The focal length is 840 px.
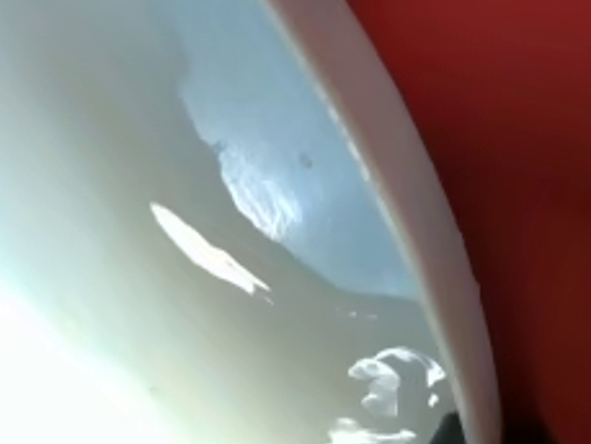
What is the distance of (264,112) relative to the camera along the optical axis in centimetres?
9.1

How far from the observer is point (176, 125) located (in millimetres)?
100

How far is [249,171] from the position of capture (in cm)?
9.7

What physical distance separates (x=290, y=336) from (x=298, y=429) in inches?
0.56

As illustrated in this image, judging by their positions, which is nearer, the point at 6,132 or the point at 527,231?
the point at 527,231

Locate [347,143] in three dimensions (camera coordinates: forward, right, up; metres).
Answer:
(0.086, 0.005, 0.008)

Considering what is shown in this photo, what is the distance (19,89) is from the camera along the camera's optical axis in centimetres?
11.3

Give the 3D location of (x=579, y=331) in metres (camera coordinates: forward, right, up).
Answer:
(0.086, 0.030, -0.012)

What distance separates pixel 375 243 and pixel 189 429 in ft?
0.158

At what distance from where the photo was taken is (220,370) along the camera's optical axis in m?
0.115

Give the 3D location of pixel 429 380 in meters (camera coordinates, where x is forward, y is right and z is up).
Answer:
(0.095, 0.015, -0.018)

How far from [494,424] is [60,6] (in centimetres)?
6.7

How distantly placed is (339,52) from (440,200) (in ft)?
0.060

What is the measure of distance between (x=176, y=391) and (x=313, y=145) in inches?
1.88

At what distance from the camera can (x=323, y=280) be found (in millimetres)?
97

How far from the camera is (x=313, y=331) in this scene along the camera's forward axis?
4.00 inches

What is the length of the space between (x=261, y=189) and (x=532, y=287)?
0.032 meters

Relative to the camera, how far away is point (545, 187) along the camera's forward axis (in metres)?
0.081

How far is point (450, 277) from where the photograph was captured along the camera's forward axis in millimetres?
87

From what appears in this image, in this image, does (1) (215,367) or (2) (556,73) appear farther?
(1) (215,367)
